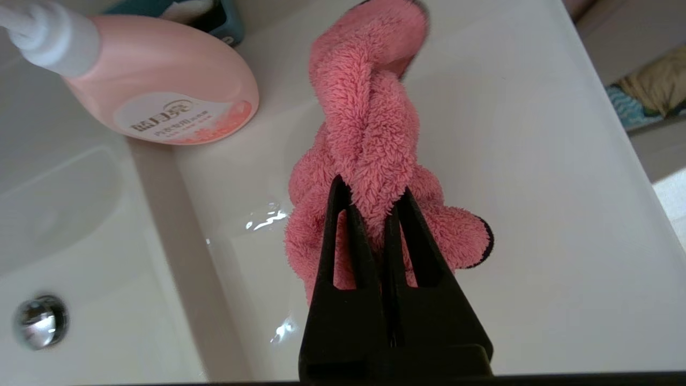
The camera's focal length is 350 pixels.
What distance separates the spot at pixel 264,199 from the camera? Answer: 33.2 centimetres
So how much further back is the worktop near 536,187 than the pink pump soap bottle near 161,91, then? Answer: 4.3 centimetres
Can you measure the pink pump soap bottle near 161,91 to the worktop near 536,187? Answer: 29.4 centimetres
